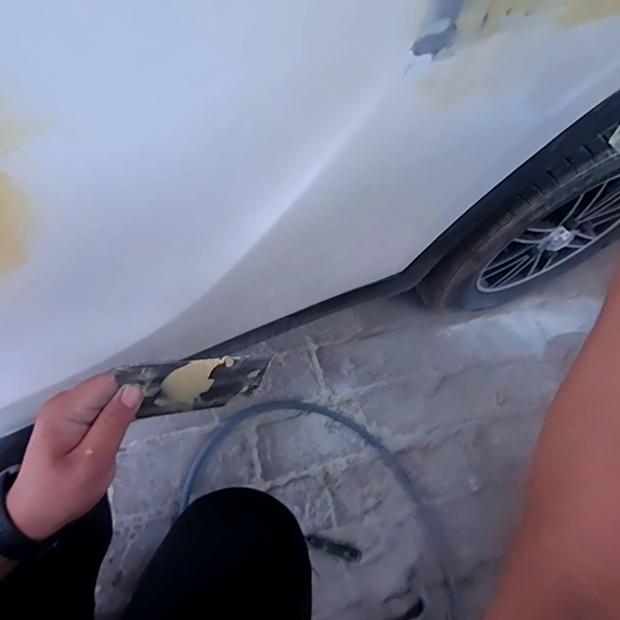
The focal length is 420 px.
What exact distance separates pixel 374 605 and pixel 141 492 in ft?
1.664

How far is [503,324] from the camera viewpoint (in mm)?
1061

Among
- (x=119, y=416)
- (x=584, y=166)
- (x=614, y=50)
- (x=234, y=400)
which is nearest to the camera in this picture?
(x=119, y=416)

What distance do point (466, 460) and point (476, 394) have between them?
6.06 inches

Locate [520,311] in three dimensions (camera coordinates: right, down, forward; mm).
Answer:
(537, 3, 1075)

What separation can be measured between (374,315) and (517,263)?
13.36 inches

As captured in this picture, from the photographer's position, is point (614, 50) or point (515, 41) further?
point (614, 50)

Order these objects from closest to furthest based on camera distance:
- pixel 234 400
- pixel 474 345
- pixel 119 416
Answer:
pixel 119 416 < pixel 234 400 < pixel 474 345

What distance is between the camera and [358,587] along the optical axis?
0.816 m

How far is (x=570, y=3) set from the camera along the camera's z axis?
33.4cm

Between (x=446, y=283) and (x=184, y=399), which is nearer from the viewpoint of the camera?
(x=184, y=399)

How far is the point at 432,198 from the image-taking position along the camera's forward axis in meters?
0.499

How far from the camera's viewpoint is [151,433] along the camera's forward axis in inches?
35.49

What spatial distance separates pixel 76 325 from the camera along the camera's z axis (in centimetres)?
45.4

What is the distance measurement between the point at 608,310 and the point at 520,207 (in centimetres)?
39.2

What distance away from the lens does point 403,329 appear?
1.026 m

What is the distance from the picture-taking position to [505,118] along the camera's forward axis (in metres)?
0.416

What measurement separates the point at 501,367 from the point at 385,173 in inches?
29.76

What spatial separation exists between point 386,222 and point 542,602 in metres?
0.392

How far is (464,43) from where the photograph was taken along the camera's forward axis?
32.7cm

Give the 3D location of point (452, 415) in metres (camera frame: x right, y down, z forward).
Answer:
(0.328, 0.244, 0.970)

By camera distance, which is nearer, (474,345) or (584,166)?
(584,166)

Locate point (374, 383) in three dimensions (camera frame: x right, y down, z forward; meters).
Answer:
(0.149, 0.172, 0.980)
